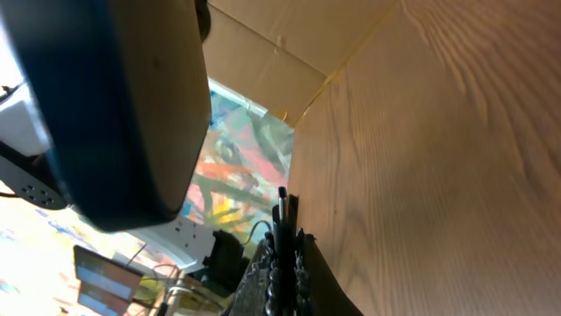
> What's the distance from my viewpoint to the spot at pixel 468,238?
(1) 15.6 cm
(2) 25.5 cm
(2) 25.5 cm
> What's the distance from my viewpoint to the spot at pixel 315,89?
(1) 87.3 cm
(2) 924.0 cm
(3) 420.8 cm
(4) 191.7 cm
(1) 87.3 cm
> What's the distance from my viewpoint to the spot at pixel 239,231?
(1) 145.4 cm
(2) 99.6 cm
(1) 145.4 cm
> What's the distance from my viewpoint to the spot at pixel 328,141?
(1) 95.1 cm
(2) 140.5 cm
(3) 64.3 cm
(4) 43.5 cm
(3) 64.3 cm
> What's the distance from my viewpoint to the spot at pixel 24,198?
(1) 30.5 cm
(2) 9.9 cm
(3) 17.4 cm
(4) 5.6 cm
(1) 30.5 cm
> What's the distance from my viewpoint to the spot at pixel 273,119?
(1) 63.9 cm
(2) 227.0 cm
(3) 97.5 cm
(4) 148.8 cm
(3) 97.5 cm
